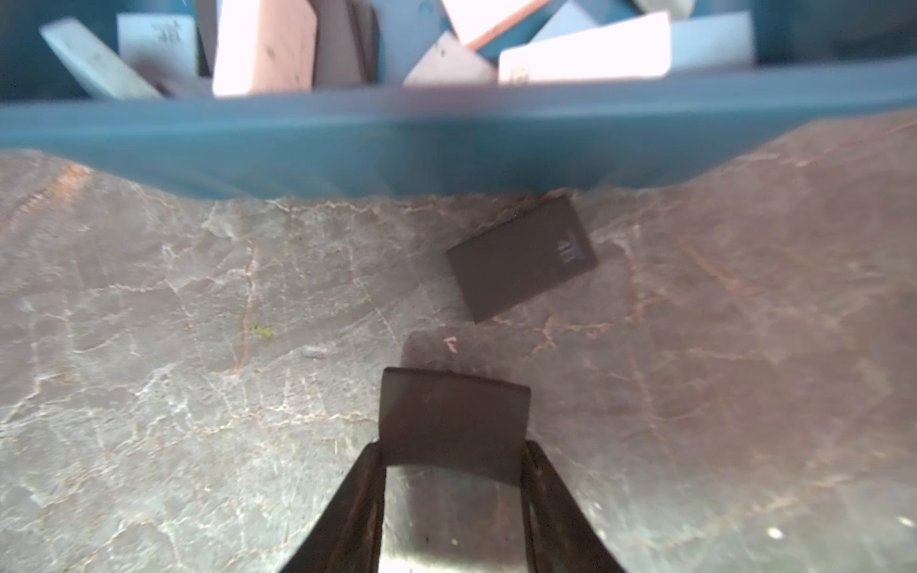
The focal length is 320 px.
width of the dark eraser at (536,251)?
Maybe 0.9 inches.
Estimate the actual length of the dark eraser at (536,251).
It's 1.7 inches long.
Need depth of the dark eraser at (536,251) from the camera.
Close to 4.1 inches.
